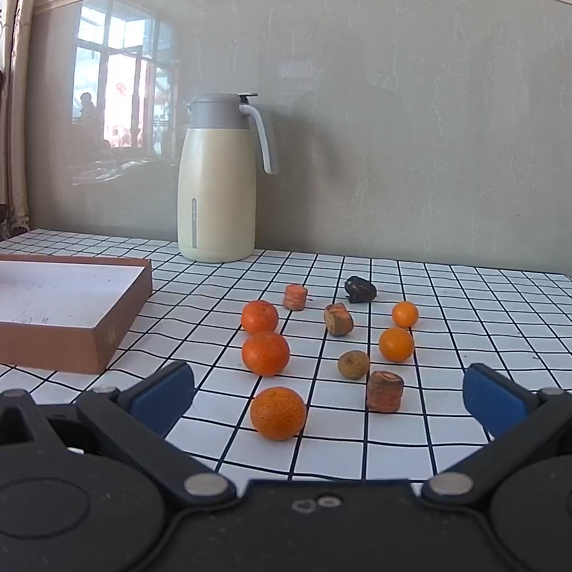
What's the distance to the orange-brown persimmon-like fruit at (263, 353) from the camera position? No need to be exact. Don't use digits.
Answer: thirty-five centimetres
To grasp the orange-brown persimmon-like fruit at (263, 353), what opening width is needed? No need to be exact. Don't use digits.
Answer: four centimetres
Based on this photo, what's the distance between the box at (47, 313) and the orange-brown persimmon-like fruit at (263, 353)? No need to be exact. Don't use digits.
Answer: thirty centimetres
